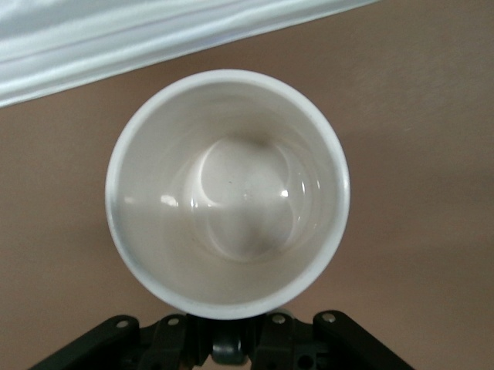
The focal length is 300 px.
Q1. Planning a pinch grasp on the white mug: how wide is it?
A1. Best guess: 10.1 centimetres.

